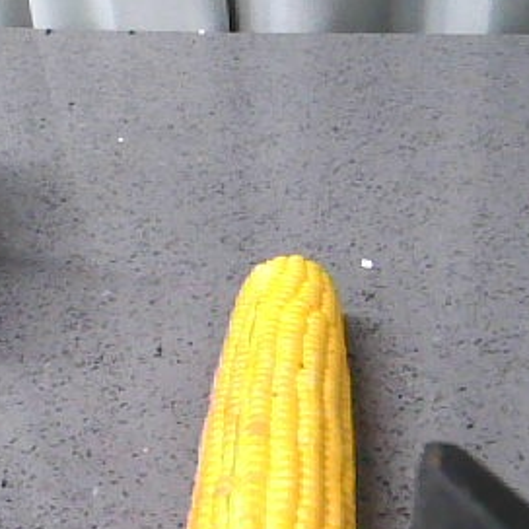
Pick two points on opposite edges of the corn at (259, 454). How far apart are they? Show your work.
Actual size ≈ 4.9 cm
Edge pixels: (199, 454), (352, 454)
Size in pixels = 352 - 199 = 153 px
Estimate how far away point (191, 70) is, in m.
0.617
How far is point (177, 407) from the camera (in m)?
0.377
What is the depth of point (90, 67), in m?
0.641
